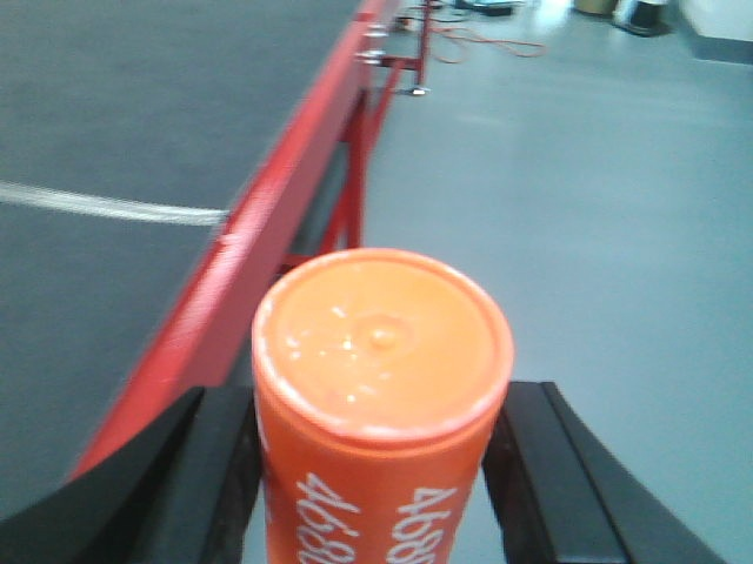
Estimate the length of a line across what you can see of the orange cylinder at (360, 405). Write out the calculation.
Real size ≈ 4.2 cm
Edge pixels: (255, 405), (501, 405)
Size in the image = 501 - 255 = 246 px
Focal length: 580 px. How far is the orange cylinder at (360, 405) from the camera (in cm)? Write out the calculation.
Depth = focal length × real size / size in the image = 580 × 4.2 / 246 = 9.9 cm
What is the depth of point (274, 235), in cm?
66.9
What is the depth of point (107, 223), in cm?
58.7
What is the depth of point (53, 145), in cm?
69.9
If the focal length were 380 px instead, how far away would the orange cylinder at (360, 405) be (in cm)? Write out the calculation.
Depth = focal length × real size / size in the image = 380 × 4.2 / 246 = 6.5 cm
